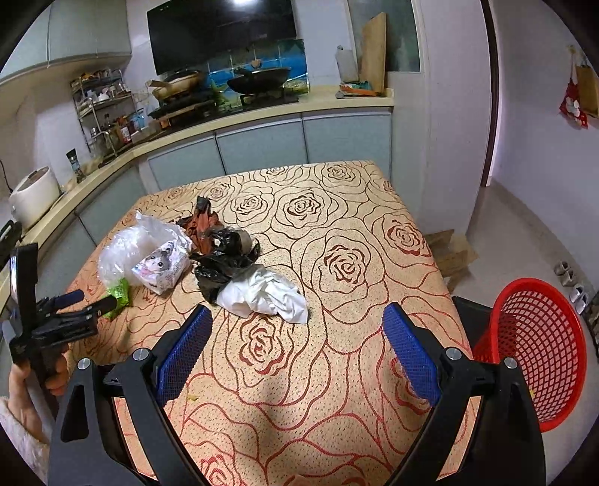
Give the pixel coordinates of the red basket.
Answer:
(535,348)

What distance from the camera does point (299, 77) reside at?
1.099m

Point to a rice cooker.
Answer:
(34,198)

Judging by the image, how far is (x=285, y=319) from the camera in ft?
0.689

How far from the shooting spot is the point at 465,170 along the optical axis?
2.200 ft

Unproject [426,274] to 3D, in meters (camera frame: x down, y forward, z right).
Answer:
(0.032, 0.229, 0.145)

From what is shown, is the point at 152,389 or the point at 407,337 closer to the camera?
the point at 152,389

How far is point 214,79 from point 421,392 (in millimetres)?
1564

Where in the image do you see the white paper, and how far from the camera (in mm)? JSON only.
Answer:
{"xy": [262, 292], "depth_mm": 207}

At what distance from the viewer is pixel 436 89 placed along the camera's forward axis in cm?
49.2

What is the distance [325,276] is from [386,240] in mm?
97

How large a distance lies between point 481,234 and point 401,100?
1.053 m

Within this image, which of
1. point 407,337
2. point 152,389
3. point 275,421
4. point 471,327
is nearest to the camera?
point 152,389

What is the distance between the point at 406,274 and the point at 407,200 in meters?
0.757

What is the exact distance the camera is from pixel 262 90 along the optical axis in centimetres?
92.3

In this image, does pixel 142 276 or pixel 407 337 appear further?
pixel 142 276

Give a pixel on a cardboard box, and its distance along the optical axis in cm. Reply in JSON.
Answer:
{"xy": [453, 254], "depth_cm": 78.6}

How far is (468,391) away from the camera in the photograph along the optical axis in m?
0.047

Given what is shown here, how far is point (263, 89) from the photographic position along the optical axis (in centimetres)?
91.4

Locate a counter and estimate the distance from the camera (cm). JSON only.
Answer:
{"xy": [262, 112], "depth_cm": 78.5}

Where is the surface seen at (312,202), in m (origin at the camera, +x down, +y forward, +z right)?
(-0.071, 0.371, 0.025)

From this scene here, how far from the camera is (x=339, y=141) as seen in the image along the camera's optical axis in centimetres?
87.2
